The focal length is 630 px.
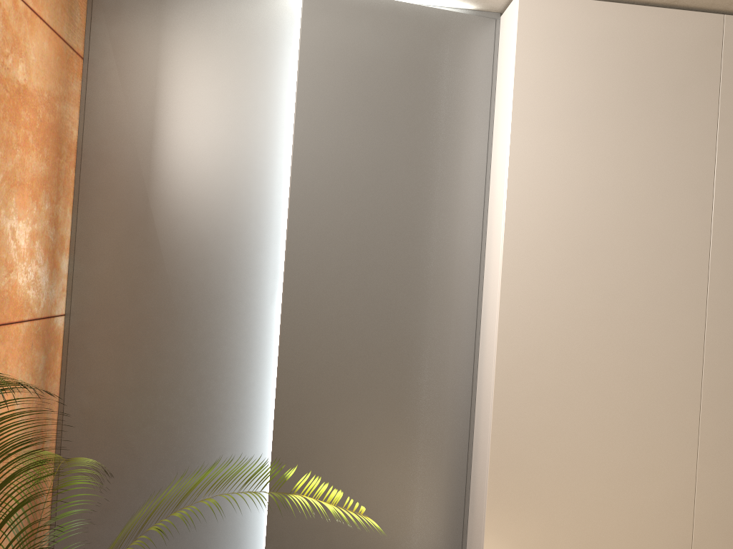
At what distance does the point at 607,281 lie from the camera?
2.35 metres

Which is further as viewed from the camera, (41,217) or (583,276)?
(583,276)

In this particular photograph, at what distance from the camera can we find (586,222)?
235cm

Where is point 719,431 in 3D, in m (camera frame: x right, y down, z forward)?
(1.33, 0.59, 2.39)

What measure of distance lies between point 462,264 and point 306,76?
933mm

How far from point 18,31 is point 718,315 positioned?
101 inches

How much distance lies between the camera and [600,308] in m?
2.35

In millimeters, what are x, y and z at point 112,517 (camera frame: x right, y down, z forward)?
(-960, 919, 2401)

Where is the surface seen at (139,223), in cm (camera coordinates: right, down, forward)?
(-86, -19, 241)

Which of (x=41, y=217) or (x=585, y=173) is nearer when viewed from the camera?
(x=41, y=217)

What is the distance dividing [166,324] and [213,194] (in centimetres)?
53

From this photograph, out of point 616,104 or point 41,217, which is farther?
point 616,104

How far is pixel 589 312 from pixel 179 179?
1.62 metres

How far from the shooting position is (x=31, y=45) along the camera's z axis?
1969mm

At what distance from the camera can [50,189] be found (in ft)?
7.17

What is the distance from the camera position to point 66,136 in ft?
7.51

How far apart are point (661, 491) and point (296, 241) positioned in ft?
5.41

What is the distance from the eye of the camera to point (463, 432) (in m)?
2.52

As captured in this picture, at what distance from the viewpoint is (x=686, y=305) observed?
7.81ft

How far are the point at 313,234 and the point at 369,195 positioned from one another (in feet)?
0.85

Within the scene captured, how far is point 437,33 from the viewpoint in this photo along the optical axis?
97.6 inches
